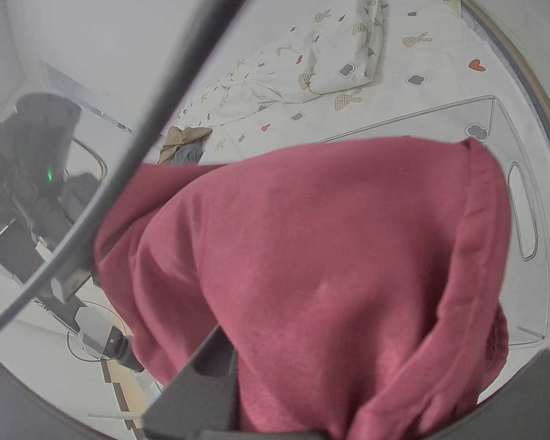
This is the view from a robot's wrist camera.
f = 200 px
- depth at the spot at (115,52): 1.063 m
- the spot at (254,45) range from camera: 0.946 m
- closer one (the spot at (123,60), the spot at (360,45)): the spot at (360,45)
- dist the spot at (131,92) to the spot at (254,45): 1.602 m
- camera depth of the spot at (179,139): 0.984 m
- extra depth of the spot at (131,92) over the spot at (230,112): 0.729 m
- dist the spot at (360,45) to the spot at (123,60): 1.948 m
